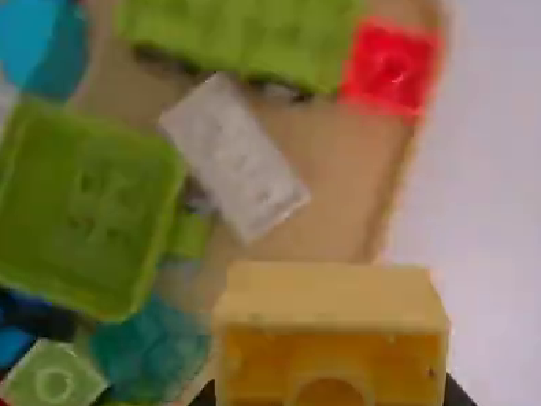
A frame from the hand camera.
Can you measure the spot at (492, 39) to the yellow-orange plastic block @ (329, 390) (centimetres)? Approximately 20.1 cm
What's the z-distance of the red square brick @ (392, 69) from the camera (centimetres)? Approximately 20.6 cm
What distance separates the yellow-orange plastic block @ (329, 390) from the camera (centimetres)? Approximately 7.4 cm
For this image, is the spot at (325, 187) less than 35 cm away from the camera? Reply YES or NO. YES
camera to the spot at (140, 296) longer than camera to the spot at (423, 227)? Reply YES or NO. NO
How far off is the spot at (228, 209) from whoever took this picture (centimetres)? Approximately 22.1 cm
